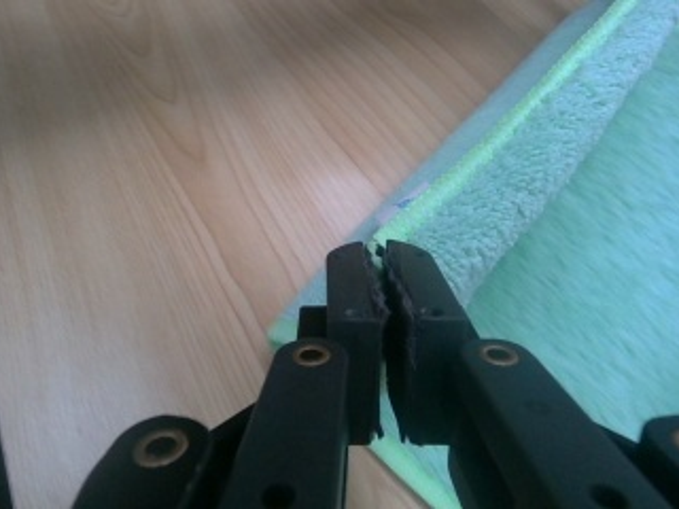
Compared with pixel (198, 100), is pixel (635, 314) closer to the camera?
Yep
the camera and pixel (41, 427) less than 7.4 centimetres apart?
Nope
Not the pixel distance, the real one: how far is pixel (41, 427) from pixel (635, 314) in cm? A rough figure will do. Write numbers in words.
Twenty centimetres
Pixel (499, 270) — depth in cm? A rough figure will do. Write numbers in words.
Seventeen centimetres
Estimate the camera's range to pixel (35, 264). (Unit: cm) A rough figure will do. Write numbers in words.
Eighteen centimetres
